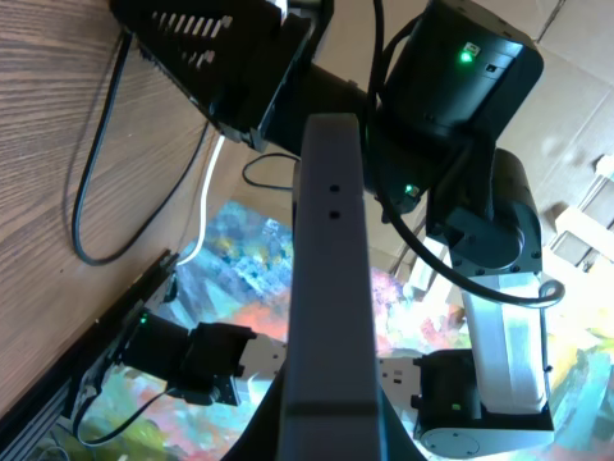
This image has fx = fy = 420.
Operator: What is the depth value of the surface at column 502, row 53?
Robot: about 200 mm
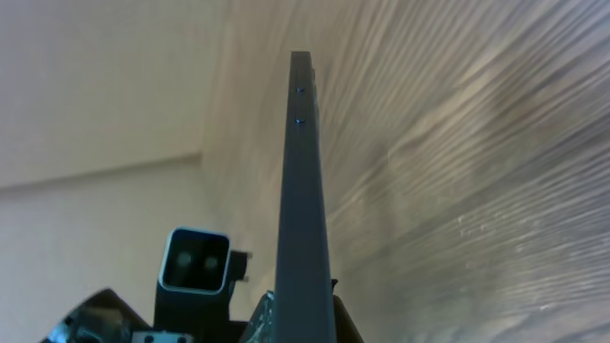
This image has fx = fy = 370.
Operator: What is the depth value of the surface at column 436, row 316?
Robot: about 329 mm
